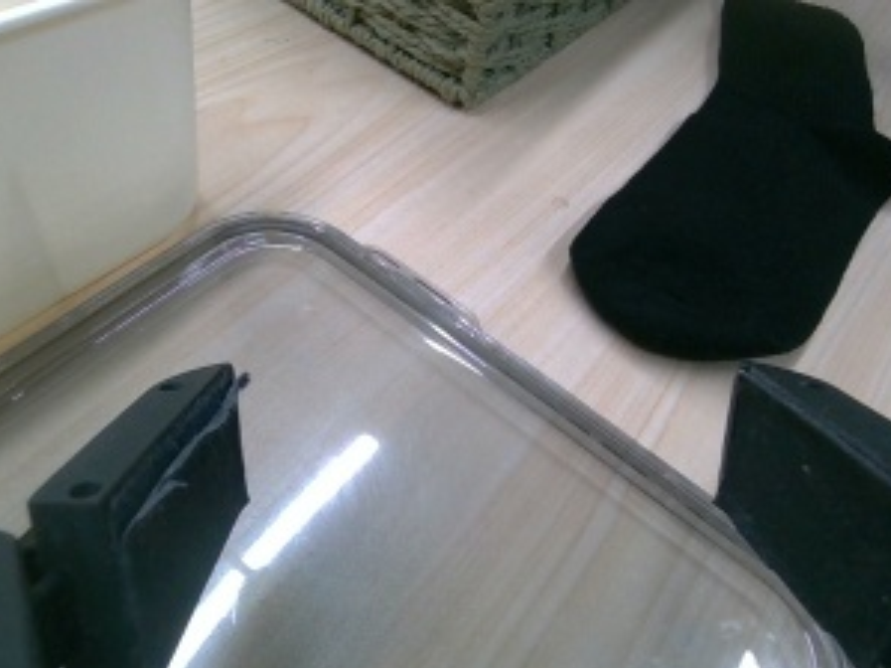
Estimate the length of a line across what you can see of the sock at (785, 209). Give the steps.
Real span: about 7.7 cm
Endpoints: (672, 137), (851, 251)
Span in pixels = sqrt((851 - 672)^2 + (251 - 137)^2) = 212 px
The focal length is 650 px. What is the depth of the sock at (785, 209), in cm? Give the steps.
Depth = focal length * real span / span in pixels = 650 * 7.7 / 212 = 23.6 cm
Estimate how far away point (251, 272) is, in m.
0.183
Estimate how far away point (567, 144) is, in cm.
24.4
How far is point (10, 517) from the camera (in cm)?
13.6
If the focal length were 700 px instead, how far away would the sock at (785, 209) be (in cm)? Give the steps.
Depth = focal length * real span / span in pixels = 700 * 7.7 / 212 = 25.4 cm
